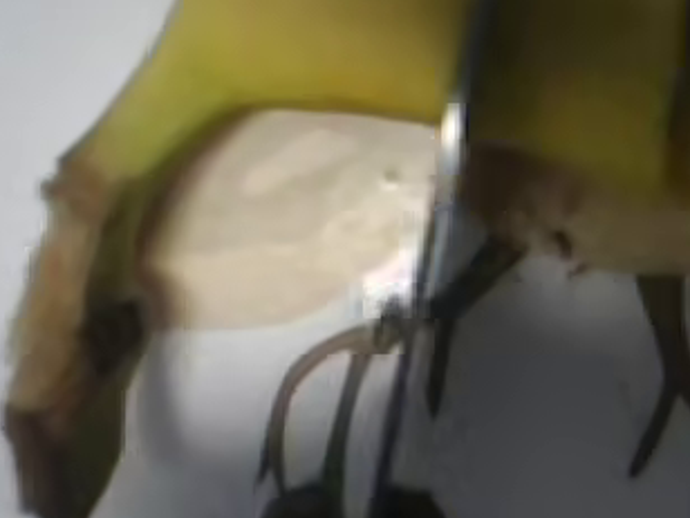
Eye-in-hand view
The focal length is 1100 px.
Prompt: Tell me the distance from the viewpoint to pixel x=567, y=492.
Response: The z-distance from the camera to pixel x=567, y=492 is 14.2 cm.

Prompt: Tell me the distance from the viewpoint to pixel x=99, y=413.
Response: The z-distance from the camera to pixel x=99, y=413 is 13.8 cm.

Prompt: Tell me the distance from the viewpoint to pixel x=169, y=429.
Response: The z-distance from the camera to pixel x=169, y=429 is 15.0 cm.

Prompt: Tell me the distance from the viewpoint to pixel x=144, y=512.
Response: The z-distance from the camera to pixel x=144, y=512 is 15.2 cm.

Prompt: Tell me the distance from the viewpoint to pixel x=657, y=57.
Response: The z-distance from the camera to pixel x=657, y=57 is 10.5 cm.

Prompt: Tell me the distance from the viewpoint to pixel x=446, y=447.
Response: The z-distance from the camera to pixel x=446, y=447 is 14.4 cm.

